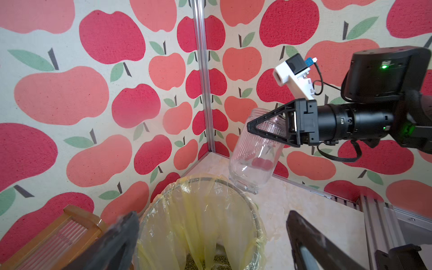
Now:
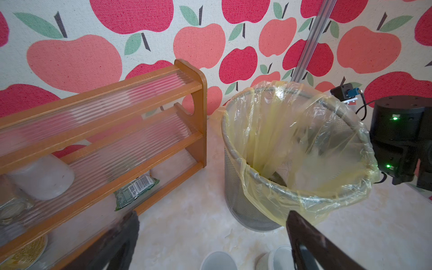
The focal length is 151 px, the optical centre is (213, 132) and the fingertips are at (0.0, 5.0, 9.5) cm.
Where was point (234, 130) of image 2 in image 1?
[155, 250]
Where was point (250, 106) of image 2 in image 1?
[165, 211]
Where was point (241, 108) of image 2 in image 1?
[156, 221]
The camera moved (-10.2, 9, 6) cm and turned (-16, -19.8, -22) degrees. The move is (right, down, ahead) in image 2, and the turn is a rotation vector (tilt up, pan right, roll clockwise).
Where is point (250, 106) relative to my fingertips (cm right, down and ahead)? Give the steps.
In image 1: (165, 211)
Lens distortion: small
Corrected for the turn = (165, 211) rotated by (16, 19.8, 22) degrees = (205, 150)
Disparity in x = 205 − 250 = -45 px
Pixels from centre = 205 − 213 = -8 px
Depth = (focal length × move right − pixels from centre × move ahead) ÷ disparity = (151 × (-10.2) − (-8) × 6) ÷ (-45) = (-1540.2 − (-48)) ÷ (-45) = -1492.2 ÷ (-45) = 33.2 cm
Right of the camera ≈ 8.3 cm
Down from the camera ≈ -5.4 cm
From the fingertips = (right, down, depth) − fingertips = (8.3, -5.4, 33.2) − (0.0, 5.0, 9.5) = (8.3, -10.4, 23.7) cm
Between the fingers? no
